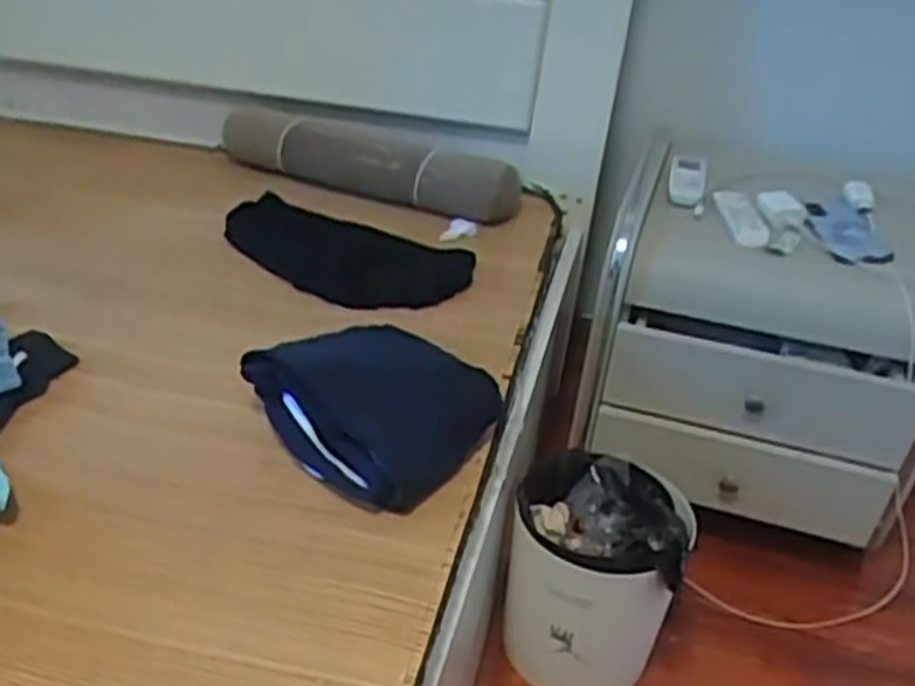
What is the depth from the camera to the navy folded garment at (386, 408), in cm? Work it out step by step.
Edge pixels: (244, 379), (496, 380)
Actual size parallel to the image plane ≈ 26.7 cm
Size in the image = √((496 - 244)² + (380 - 379)²) = 252 px
Focal length ≈ 930 px
Distance from the camera = focal length · actual size / size in the image = 930 · 26.7 / 252 = 98.5 cm
